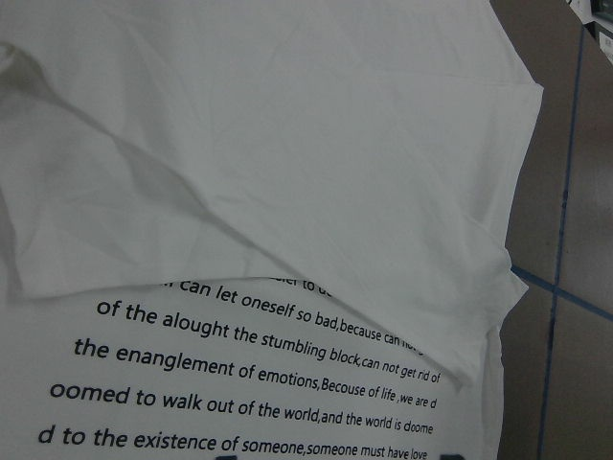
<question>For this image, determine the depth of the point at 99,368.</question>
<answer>24.1 centimetres</answer>
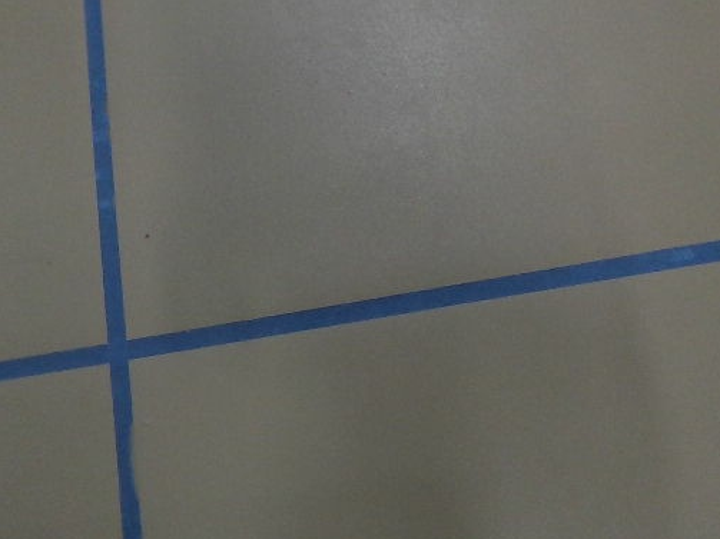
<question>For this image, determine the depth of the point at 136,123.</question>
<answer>36.0 centimetres</answer>
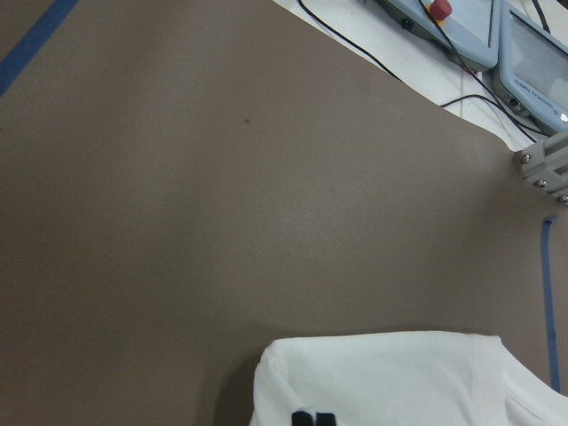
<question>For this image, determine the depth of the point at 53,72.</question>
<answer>21.7 centimetres</answer>
